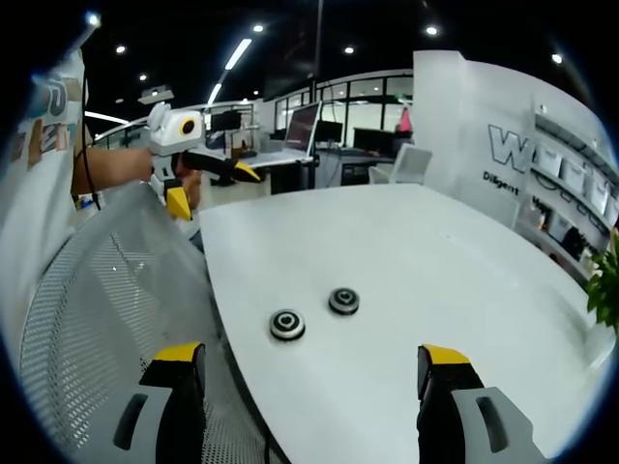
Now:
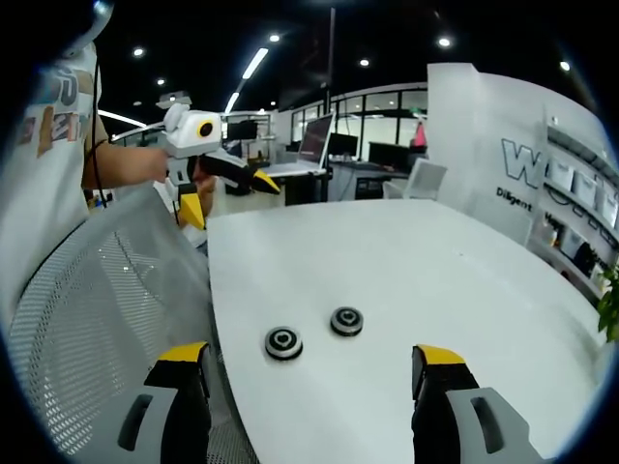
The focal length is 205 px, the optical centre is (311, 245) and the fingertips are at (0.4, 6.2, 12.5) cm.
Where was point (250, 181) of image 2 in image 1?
[231, 172]
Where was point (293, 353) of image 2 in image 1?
[296, 333]
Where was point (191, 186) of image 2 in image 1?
[176, 180]
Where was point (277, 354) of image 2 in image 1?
[281, 335]
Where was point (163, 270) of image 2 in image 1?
[157, 264]
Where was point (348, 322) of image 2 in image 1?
[345, 301]
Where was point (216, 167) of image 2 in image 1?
[197, 162]
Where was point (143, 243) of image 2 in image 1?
[135, 241]
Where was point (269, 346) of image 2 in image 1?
[273, 328]
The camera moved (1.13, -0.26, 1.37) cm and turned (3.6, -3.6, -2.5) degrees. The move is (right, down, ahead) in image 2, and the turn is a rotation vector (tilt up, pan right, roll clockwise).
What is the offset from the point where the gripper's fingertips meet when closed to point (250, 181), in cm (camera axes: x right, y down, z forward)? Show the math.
In image 1: (231, 172)
Lens distortion: small
With the camera's turn undone = (231, 172) rotated by (-3.6, 3.6, 2.5) degrees = (250, 185)
Parallax in y = 185 − 181 = 4 px, too small to triangulate
Depth ≈ 27.0 cm
Right of the camera ≈ -8.8 cm
Down from the camera ≈ -9.1 cm
From the fingertips = (right, down, depth) − fingertips = (-8.8, -9.1, 27.0) − (0.4, 6.2, 12.5) = (-9.2, -15.3, 14.5) cm
Would the fingertips close on that exact spot? no
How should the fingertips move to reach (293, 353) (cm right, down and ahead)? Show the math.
In image 1: (296, 333)
Lens distortion: too large to triangulate
Depth ≈ 20.2 cm
Right of the camera ≈ -2.0 cm
Down from the camera ≈ 11.8 cm
From the fingertips = (right, down, depth) − fingertips = (-2.0, 11.8, 20.2) − (0.4, 6.2, 12.5) = (-2.4, 5.6, 7.7) cm
Would the fingertips close on that exact spot? no
